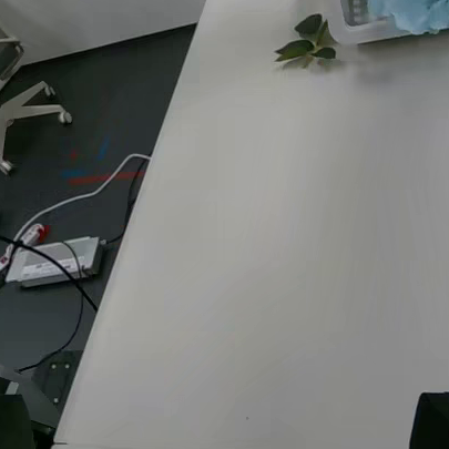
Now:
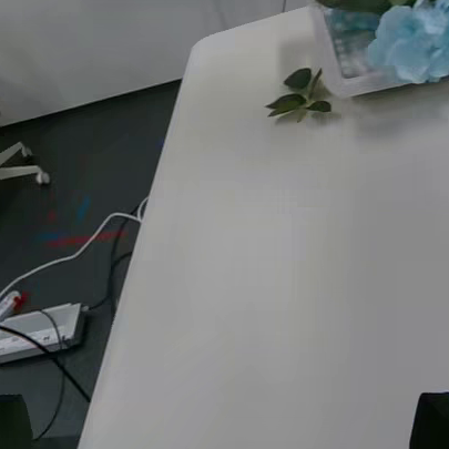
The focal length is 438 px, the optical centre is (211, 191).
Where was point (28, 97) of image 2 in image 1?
[51, 35]
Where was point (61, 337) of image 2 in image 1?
[80, 266]
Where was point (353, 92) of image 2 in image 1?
[354, 40]
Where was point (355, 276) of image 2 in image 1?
[335, 209]
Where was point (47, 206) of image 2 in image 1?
[68, 145]
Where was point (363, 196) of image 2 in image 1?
[352, 140]
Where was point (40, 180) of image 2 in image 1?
[62, 119]
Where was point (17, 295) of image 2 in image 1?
[40, 227]
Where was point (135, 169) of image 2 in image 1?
[155, 111]
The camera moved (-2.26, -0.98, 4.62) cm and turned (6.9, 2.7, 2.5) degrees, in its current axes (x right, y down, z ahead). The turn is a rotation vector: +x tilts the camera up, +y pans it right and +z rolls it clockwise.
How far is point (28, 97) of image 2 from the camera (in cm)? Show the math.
In image 1: (51, 35)
Lens distortion: small
With the camera's turn undone = (51, 35) rotated by (-6.9, -2.7, -2.5) degrees = (28, 97)
Shift in x = 28 - 28 = 0 px, too small to triangulate
Depth: about 270.5 cm
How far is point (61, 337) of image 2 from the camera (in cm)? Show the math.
In image 1: (80, 266)
Lens distortion: small
With the camera's turn undone = (80, 266) rotated by (-6.9, -2.7, -2.5) degrees = (58, 330)
Shift in y = 330 - 337 = -7 px, too small to triangulate
Depth: about 135.1 cm
